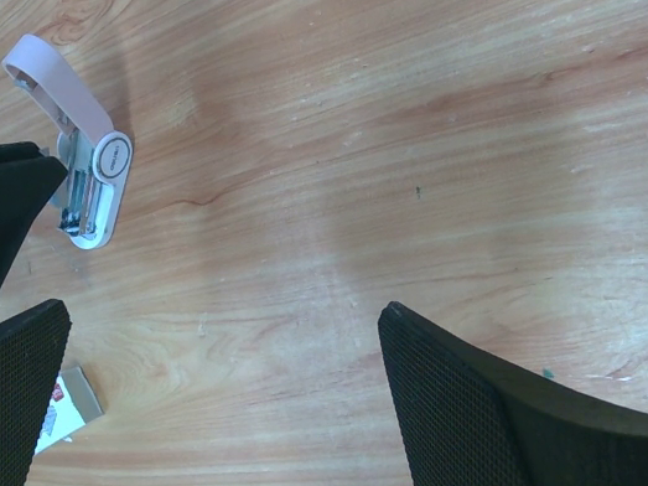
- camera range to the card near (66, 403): 27.0 centimetres
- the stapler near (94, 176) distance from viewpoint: 24.8 centimetres
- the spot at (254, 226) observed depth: 24.2 centimetres
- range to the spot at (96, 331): 27.9 centimetres
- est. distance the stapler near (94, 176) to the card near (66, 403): 12.4 centimetres
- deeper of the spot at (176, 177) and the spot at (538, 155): the spot at (176, 177)
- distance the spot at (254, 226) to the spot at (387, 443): 10.9 centimetres
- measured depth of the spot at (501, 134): 20.7 centimetres
